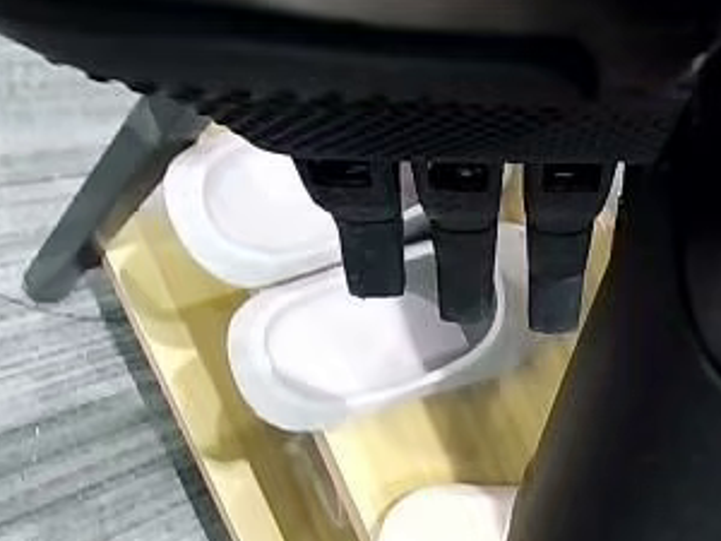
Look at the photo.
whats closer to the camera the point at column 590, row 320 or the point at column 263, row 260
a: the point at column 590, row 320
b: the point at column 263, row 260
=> a
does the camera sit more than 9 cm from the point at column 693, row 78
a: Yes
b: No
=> b
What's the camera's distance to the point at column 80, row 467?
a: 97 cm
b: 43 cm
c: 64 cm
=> c
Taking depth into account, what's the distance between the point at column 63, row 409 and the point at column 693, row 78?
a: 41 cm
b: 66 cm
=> b
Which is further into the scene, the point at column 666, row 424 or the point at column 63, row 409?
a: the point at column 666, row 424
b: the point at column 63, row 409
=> b
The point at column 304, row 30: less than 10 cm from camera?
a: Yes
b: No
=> a
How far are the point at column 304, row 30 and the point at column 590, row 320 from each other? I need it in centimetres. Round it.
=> 4 cm
